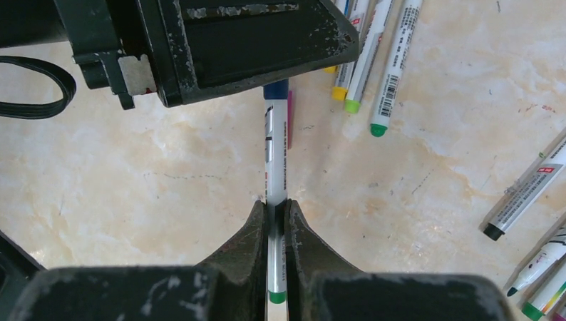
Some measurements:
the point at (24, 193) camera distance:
28 centimeters
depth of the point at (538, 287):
19 centimeters
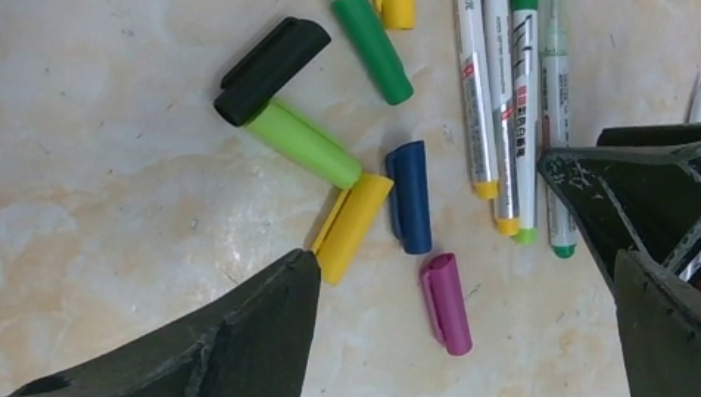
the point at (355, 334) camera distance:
24 centimeters
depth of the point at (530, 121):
26 centimeters
